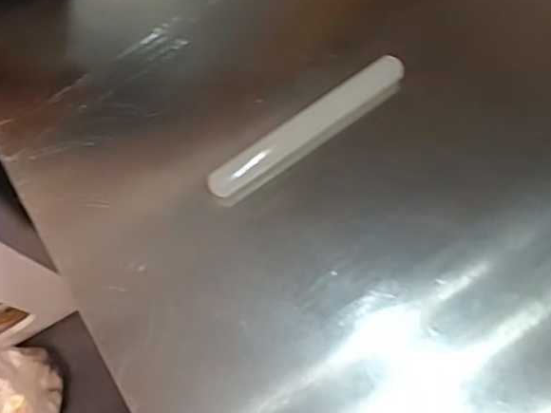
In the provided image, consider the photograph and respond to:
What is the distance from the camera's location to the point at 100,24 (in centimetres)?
68.5

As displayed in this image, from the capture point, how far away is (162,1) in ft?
2.349

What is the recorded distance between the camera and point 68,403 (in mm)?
1300

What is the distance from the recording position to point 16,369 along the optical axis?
1.218m

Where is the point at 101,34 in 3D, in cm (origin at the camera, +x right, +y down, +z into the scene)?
(-20.9, -20.5, 69.1)

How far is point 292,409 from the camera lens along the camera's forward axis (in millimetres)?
1667

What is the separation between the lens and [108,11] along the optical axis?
683mm

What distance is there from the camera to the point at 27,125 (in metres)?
0.597

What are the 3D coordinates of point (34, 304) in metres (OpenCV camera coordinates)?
(-0.522, 0.212, 1.245)

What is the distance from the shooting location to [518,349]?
5.775 ft

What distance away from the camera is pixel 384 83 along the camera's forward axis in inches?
23.51

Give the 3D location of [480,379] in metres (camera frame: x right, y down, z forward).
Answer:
(0.663, 0.562, 1.906)
